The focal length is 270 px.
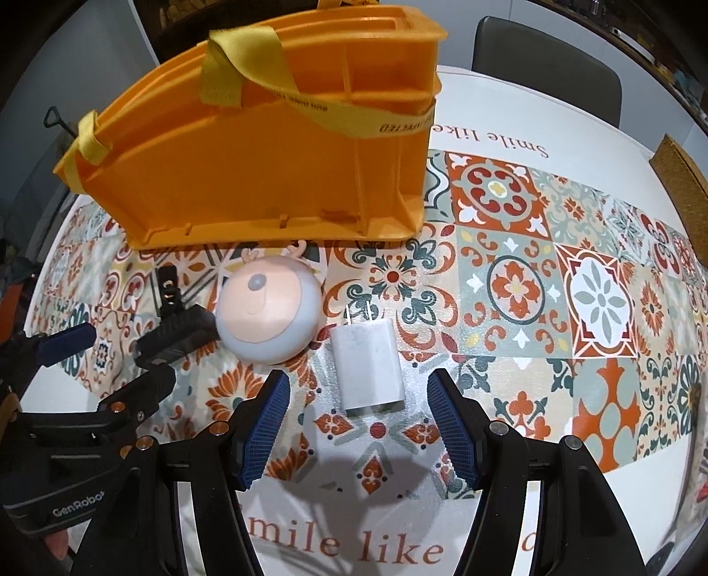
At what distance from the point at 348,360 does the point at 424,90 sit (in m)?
0.136

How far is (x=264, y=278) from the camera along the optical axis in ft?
0.508

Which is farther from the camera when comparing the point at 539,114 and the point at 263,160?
the point at 539,114

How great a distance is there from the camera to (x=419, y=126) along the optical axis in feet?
0.372

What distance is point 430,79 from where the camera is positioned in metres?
0.079

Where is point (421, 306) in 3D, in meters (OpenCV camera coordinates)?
(0.041, 0.001, 0.176)

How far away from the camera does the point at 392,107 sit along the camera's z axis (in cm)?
9.1

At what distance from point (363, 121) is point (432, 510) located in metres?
0.208

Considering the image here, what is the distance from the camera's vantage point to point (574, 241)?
18.6 cm

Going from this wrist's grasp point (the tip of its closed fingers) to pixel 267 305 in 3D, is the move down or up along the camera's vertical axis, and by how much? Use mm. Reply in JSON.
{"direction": "up", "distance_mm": 37}

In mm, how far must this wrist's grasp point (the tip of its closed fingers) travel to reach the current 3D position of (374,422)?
40

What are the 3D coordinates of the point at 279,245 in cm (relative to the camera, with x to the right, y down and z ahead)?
(-6.1, -4.7, 20.4)

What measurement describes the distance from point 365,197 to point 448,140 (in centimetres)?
16.8

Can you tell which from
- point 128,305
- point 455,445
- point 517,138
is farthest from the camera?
point 517,138

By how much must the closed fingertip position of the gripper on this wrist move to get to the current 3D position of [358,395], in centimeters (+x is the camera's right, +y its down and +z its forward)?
(-0.1, 1.1, 0.9)

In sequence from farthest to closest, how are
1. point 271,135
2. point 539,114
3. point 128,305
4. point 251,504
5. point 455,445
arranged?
point 539,114 > point 128,305 > point 251,504 > point 271,135 > point 455,445

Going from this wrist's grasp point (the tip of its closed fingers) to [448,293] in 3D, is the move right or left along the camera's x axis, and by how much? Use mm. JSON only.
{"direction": "right", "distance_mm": 60}

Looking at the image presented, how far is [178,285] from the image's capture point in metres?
0.200

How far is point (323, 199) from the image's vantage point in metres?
0.169

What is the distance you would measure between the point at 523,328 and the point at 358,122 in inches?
6.38

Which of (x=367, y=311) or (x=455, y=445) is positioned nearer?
(x=455, y=445)

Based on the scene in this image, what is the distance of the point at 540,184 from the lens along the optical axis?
8.39 inches

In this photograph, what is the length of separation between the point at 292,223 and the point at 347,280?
58 mm

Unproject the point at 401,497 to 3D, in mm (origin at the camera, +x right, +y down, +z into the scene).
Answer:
(26, 115, 132)

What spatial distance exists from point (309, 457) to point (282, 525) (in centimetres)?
5.5

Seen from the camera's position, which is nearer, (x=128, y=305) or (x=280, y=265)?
(x=280, y=265)

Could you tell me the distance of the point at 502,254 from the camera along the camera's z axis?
18.5cm
